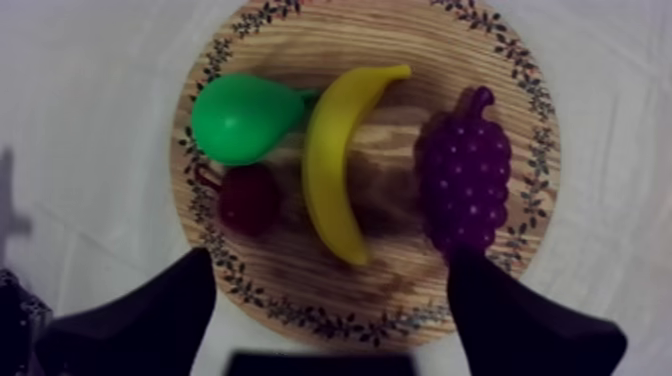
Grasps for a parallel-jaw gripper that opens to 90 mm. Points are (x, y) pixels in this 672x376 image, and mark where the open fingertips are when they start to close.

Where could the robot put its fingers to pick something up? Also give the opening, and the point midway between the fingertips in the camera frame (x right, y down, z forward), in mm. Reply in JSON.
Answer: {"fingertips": [[295, 141], [364, 158]], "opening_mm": 52, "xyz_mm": [-13, -28, 283]}

